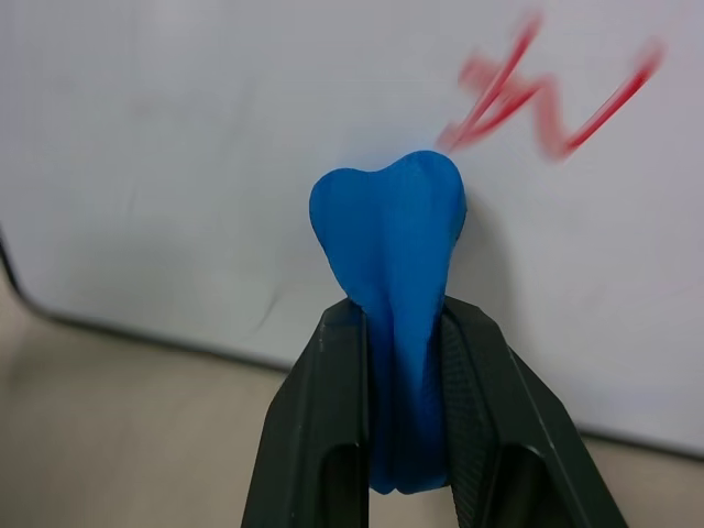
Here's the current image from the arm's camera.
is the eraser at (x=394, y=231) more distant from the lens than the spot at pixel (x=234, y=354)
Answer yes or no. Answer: no
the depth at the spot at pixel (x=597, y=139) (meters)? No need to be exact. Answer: 0.10 m
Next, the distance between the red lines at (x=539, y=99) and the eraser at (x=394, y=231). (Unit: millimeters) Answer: 45 mm
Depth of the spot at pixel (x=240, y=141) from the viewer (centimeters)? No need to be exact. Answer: 11 cm
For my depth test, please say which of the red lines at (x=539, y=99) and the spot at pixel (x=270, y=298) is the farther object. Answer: the spot at pixel (x=270, y=298)
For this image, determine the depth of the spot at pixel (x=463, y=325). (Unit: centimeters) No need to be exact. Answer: 8 cm
